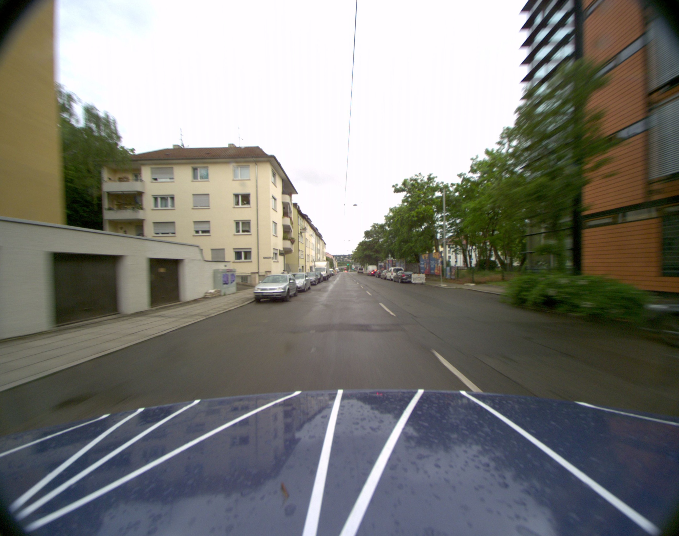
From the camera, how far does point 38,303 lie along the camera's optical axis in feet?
19.6

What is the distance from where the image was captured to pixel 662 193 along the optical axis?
836 cm

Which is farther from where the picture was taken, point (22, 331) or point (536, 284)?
point (536, 284)

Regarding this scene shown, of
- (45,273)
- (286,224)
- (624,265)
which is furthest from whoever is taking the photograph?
(286,224)

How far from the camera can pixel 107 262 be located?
7.98 m

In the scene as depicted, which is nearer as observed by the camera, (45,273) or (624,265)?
(45,273)

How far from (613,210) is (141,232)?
124 ft

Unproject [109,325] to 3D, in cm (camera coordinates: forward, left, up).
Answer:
(742, 720, -172)

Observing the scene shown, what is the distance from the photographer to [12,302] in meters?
5.51

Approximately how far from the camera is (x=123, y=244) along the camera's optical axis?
8284 millimetres

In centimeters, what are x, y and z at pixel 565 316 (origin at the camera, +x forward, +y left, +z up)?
(779, -735, -149)

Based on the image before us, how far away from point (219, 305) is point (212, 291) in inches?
109

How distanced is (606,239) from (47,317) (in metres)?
19.6

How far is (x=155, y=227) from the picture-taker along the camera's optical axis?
2562 centimetres

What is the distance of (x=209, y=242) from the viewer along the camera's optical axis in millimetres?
25501

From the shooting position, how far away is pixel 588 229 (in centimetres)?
1096

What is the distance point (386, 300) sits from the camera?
14.9m

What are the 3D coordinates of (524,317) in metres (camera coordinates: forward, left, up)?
(9.23, -7.12, -1.81)

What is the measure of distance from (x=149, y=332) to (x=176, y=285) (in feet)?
16.3

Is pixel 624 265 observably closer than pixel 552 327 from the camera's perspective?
No

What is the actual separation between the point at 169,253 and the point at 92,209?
2710 cm

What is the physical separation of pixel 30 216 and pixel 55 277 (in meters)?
3.73

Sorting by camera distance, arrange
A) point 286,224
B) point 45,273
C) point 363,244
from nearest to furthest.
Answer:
point 45,273 → point 286,224 → point 363,244
